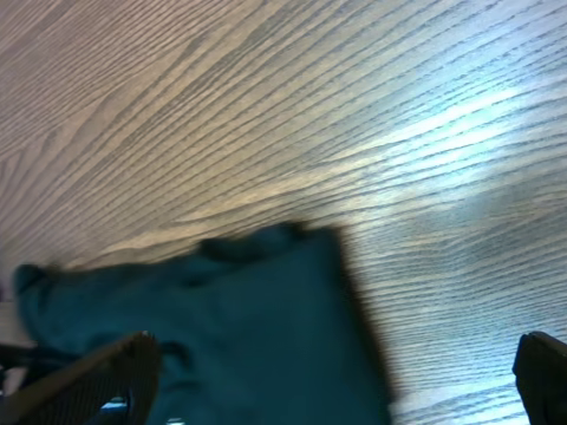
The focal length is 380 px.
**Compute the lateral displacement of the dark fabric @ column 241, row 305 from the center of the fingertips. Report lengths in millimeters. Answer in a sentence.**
The left-right offset of the dark fabric @ column 241, row 305 with respect to the end effector is 70 mm left.

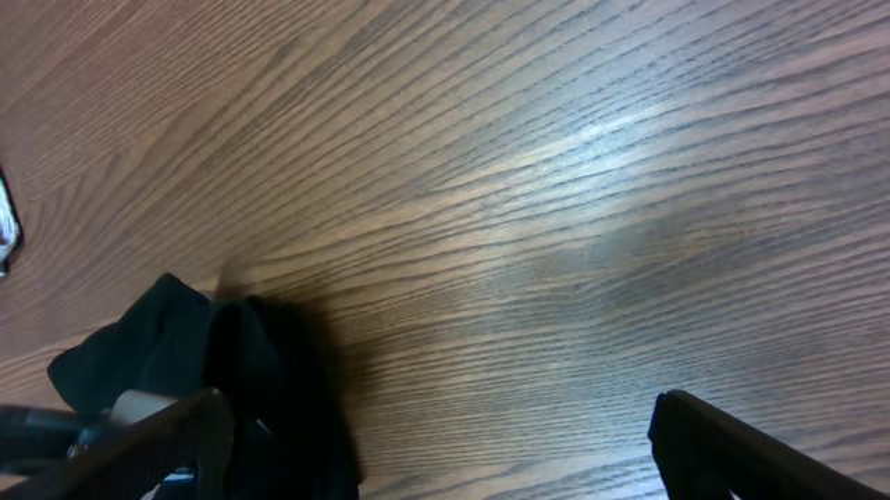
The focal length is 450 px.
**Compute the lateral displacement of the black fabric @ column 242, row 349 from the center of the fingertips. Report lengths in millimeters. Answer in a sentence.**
The left-right offset of the black fabric @ column 242, row 349 with respect to the end effector is 116 mm left.

